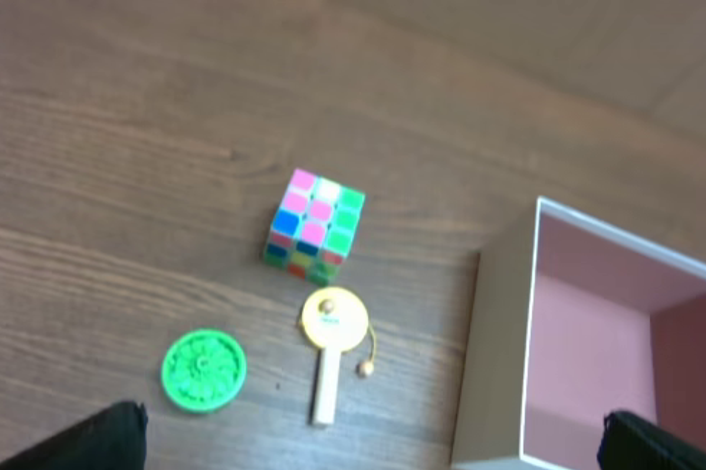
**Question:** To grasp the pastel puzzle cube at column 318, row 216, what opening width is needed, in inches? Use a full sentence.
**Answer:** Width-wise, the pastel puzzle cube at column 318, row 216 comes in at 2.2 in.

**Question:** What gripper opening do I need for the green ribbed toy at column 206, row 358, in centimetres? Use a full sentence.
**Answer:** The width of the green ribbed toy at column 206, row 358 is 5.1 cm.

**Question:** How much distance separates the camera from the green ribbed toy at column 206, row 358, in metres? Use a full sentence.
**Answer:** The distance from the camera to the green ribbed toy at column 206, row 358 is 0.299 m.

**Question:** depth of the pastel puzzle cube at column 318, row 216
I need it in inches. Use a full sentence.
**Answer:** The z-distance from the camera to the pastel puzzle cube at column 318, row 216 is 13.0 in.

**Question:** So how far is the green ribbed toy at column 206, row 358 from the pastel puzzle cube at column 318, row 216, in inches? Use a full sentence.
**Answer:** The actual distance between the green ribbed toy at column 206, row 358 and the pastel puzzle cube at column 318, row 216 is close to 4.7 in.

